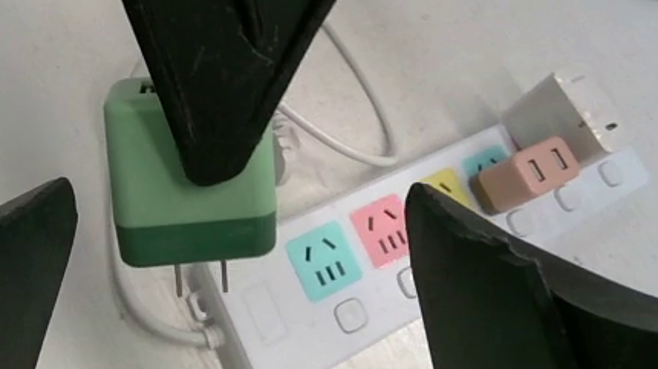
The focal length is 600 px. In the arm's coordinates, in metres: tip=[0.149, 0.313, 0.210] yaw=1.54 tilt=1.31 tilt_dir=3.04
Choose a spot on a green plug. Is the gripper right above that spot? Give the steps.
Green plug: at (173, 221)
Where the gripper would land: (238, 196)
Gap right in the image ≈ -0.015 m
Gap up in the image ≈ -0.006 m
Image right, in the arm's axes = (cos(yaw), sin(yaw)) = (cos(1.54), sin(1.54)) = (0.031, 1.000)
Image up, in the arm's axes = (-sin(yaw), cos(yaw)) = (-1.000, 0.031)
Move = gap right * image right + gap up * image up = -0.015 * (0.031, 1.000) + (-0.006) * (-1.000, 0.031) = (0.006, -0.015) m
New position = tip + move = (0.149, 0.313) + (0.006, -0.015) = (0.155, 0.298) m
Length of the move = sqrt(0.006^2 + (-0.015)^2) = 0.016 m
Lined up (within 0.02 m)? 0.016 < 0.02, so yes
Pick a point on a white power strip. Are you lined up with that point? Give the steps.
White power strip: at (305, 305)
Where the gripper would land: (238, 196)
Gap right in the image ≈ 0.069 m
Gap up in the image ≈ -0.003 m
Image right, in the arm's axes = (cos(yaw), sin(yaw)) = (cos(1.54), sin(1.54)) = (0.031, 1.000)
Image up, in the arm's axes = (-sin(yaw), cos(yaw)) = (-1.000, 0.031)
Move = gap right * image right + gap up * image up = 0.069 * (0.031, 1.000) + (-0.003) * (-1.000, 0.031) = (0.005, 0.069) m
New position = tip + move = (0.149, 0.313) + (0.005, 0.069) = (0.154, 0.382) m
Length of the move = sqrt(0.005^2 + 0.069^2) = 0.069 m
Lined up (within 0.02 m)? 0.069 >= 0.02, so no
